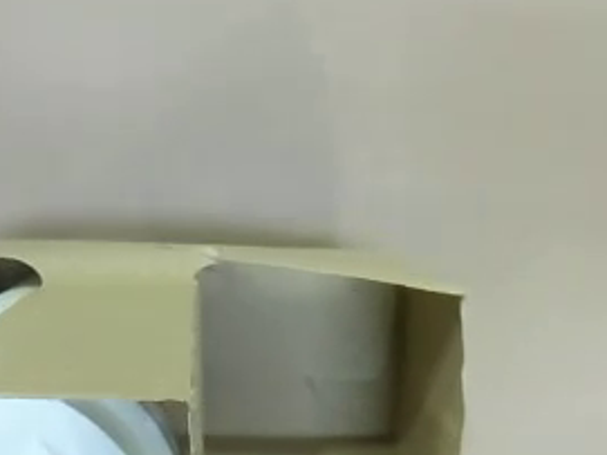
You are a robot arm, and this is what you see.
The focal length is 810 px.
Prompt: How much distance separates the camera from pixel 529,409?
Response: 17 inches, roughly.

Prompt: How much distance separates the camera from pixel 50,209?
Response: 15 inches, roughly.

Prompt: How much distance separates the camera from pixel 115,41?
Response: 15 inches, roughly.

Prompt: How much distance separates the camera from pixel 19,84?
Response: 15 inches, roughly.

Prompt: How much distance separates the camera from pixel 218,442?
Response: 16 inches, roughly.

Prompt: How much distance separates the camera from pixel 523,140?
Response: 17 inches, roughly.

